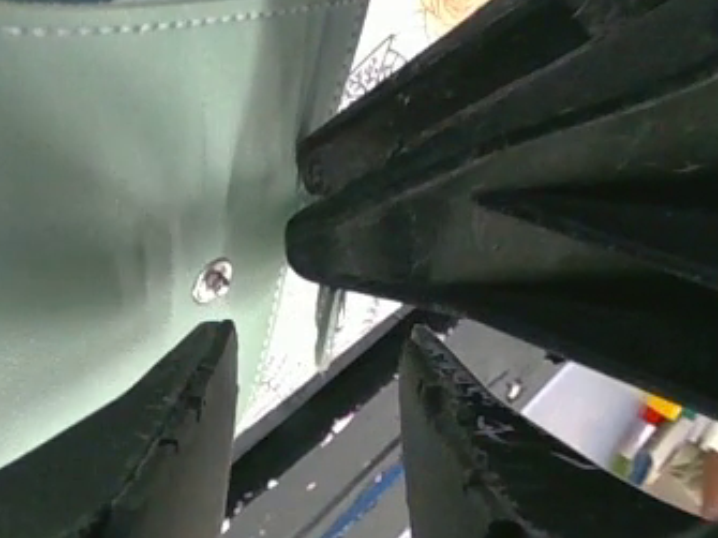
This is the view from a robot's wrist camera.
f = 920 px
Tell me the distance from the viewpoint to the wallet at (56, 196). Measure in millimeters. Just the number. 122
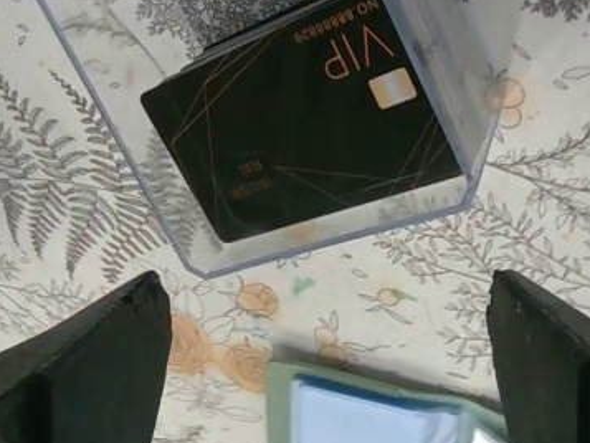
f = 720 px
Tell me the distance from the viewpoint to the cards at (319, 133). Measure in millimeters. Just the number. 197
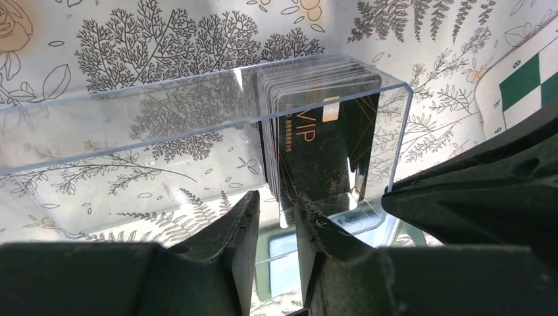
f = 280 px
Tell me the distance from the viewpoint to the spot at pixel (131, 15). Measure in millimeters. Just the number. 128
